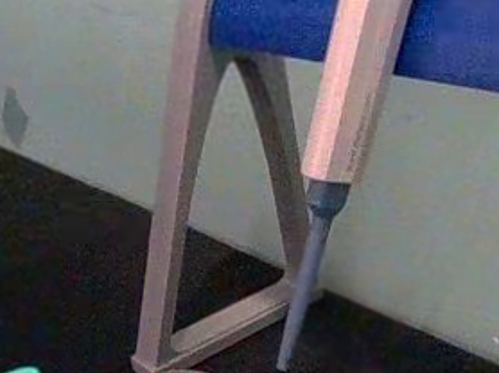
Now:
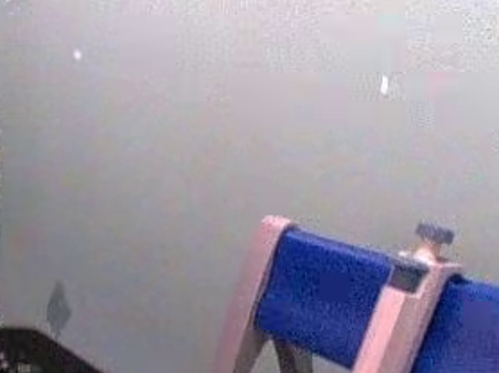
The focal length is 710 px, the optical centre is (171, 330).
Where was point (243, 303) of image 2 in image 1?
[192, 19]
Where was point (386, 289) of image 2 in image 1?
out of view
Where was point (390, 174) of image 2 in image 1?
out of view
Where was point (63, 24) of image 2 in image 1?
out of view
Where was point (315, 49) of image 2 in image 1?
out of view
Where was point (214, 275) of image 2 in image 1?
[170, 27]
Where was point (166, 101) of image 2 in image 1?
out of view
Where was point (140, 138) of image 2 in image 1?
out of view
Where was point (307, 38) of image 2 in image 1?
out of view
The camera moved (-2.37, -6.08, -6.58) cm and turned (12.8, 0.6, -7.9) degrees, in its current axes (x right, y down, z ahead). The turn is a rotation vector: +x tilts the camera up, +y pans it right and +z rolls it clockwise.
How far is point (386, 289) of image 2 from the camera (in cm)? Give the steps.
Same point in image 1: out of view, so can't triangulate
Depth ≈ 35.7 cm
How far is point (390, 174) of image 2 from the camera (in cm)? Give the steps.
Same point in image 1: out of view, so can't triangulate
Depth ≈ 51.1 cm
